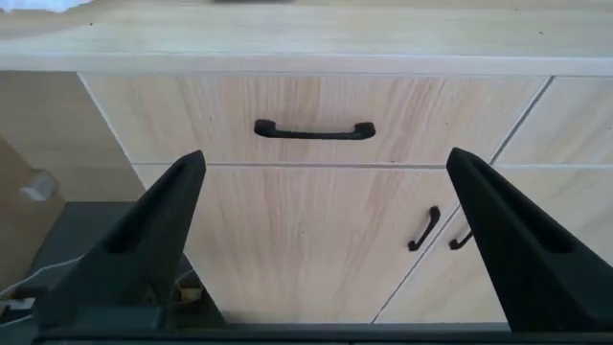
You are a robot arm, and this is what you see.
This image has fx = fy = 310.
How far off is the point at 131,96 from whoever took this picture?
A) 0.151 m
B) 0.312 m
B) 0.312 m
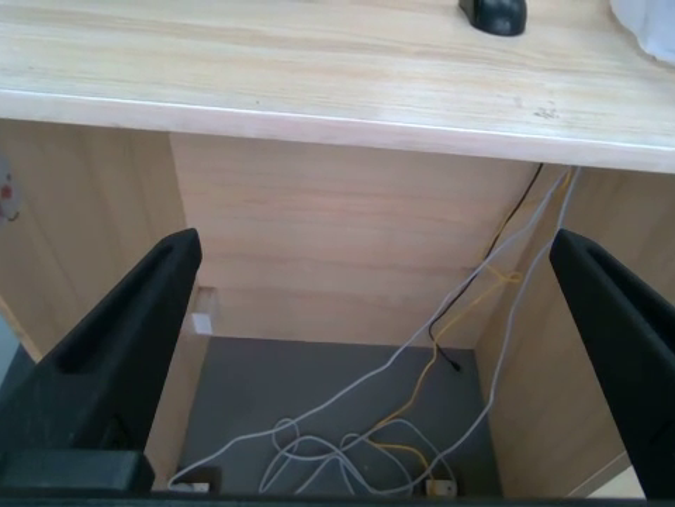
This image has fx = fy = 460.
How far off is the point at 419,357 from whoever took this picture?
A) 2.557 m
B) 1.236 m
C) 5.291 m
B) 1.236 m
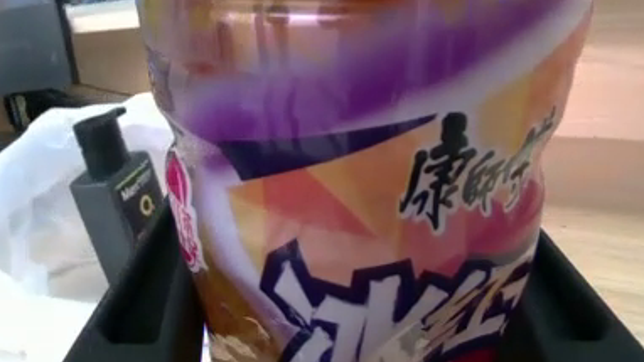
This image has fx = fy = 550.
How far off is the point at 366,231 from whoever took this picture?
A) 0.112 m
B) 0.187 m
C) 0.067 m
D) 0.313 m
C) 0.067 m
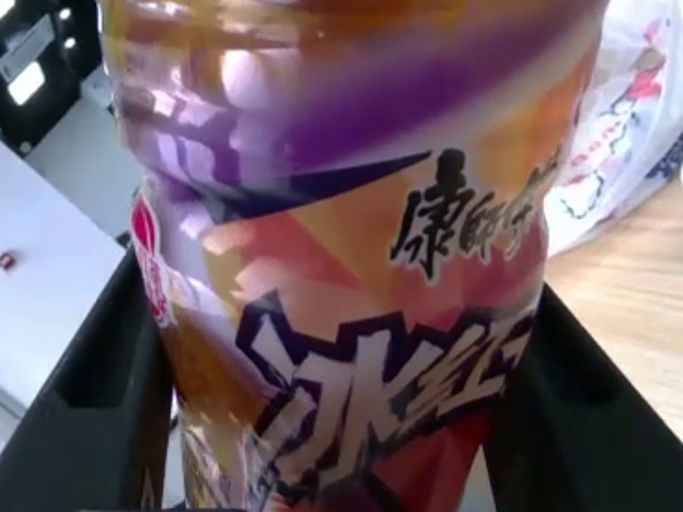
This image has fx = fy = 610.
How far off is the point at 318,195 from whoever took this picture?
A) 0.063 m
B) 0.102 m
A) 0.063 m
